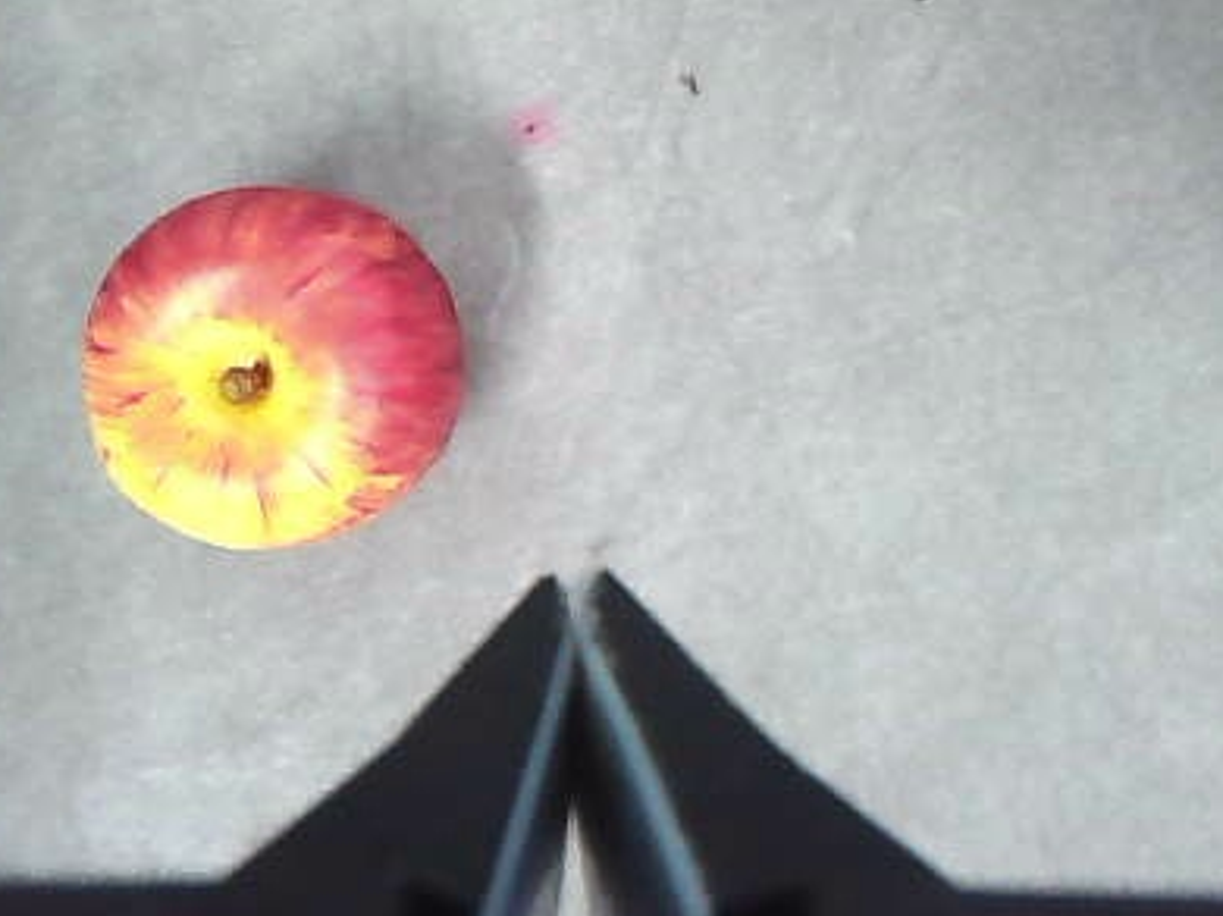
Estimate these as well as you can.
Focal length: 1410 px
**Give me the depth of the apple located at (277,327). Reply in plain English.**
From the viewpoint of this photo, the apple located at (277,327) is 26.9 cm away.

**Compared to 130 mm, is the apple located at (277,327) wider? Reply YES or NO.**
NO

